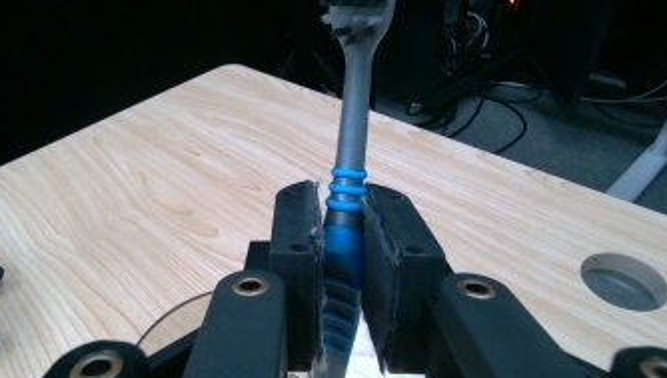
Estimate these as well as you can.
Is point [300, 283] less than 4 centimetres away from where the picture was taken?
No
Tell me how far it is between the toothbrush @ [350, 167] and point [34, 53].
950 millimetres
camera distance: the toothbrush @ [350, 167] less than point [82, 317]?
Yes
